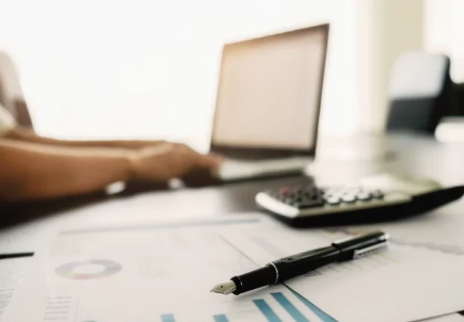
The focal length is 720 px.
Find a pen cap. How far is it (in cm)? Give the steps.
Position in the image: (360, 243)
Endpoints: (338, 249), (387, 235)
Span in the image = √((387 - 338)² + (249 - 235)²) = 51 px
Actual span ≈ 4.3 cm
Distance = focal length × actual span / span in the image = 720 × 4.3 / 51 = 60.7 cm
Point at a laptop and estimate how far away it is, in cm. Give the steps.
Position in the image: (270, 104)
Endpoints: (244, 179), (294, 30)
Span in the image = √((294 - 244)² + (179 - 30)²) = 157 px
Actual span ≈ 23.4 cm
Distance = focal length × actual span / span in the image = 720 × 23.4 / 157 = 107.3 cm
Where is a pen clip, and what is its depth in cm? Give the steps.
Position in the image: (369, 250)
Endpoints: (352, 255), (387, 242)
Span in the image = √((387 - 352)² + (255 - 242)²) = 37 px
Actual span ≈ 3.1 cm
Distance = focal length × actual span / span in the image = 720 × 3.1 / 37 = 60.3 cm
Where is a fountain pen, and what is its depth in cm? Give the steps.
Position in the image: (303, 262)
Endpoints: (212, 291), (387, 235)
Span in the image = √((387 - 212)² + (291 - 235)²) = 184 px
Actual span ≈ 14.3 cm
Distance = focal length × actual span / span in the image = 720 × 14.3 / 184 = 56.0 cm
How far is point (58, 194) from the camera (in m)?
0.90
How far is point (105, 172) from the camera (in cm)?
95.8
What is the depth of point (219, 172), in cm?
102.7
